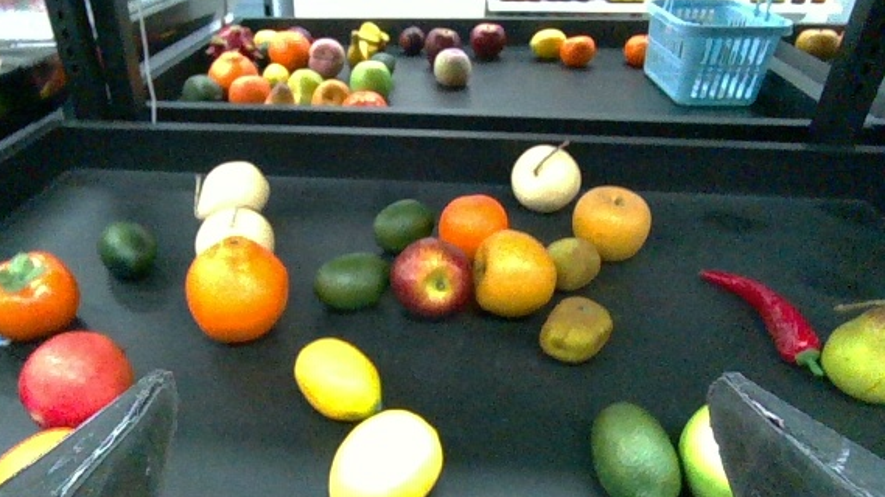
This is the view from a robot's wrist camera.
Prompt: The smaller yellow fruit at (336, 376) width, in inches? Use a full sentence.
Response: The smaller yellow fruit at (336, 376) measures 2.8 inches across.

